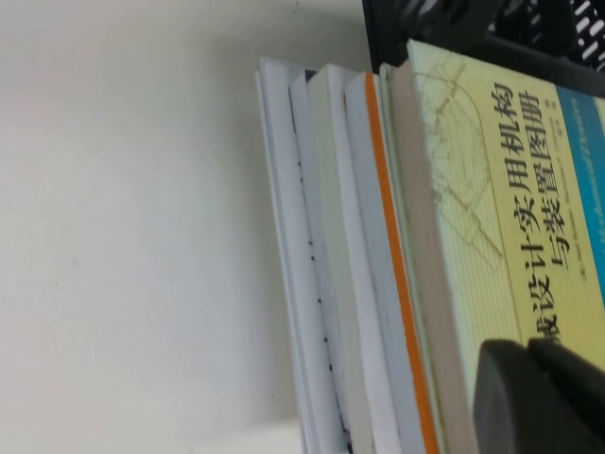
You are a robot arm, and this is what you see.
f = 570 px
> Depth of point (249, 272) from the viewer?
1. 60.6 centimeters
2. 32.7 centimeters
2.
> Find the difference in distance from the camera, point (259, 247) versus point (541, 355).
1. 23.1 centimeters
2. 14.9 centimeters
1.
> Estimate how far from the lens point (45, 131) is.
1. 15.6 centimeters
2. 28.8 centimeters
2.
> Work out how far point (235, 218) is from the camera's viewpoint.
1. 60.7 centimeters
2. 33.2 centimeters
2.
